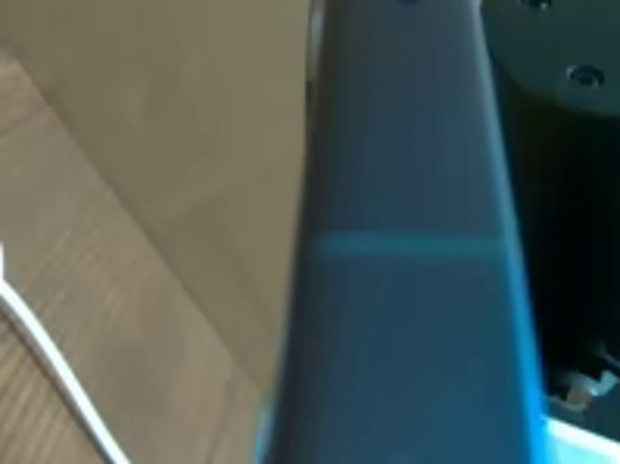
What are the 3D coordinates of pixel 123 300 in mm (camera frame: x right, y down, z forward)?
(-153, 57, 838)

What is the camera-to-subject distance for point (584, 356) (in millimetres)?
225

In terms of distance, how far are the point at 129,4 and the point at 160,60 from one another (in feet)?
0.178

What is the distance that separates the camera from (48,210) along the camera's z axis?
0.811 m

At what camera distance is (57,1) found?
903 mm

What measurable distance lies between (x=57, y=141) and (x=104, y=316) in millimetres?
187

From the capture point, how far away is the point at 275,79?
0.911 meters

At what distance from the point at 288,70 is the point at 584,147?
735 mm

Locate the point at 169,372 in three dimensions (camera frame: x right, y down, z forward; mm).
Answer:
(-116, 118, 843)

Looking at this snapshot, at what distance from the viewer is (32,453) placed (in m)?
0.609

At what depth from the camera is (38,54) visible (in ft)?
3.021

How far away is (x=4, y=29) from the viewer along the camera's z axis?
0.916 meters

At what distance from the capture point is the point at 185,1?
0.894 metres

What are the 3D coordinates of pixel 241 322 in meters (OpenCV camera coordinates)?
(-0.067, 0.090, 0.997)

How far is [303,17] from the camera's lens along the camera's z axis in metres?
0.893
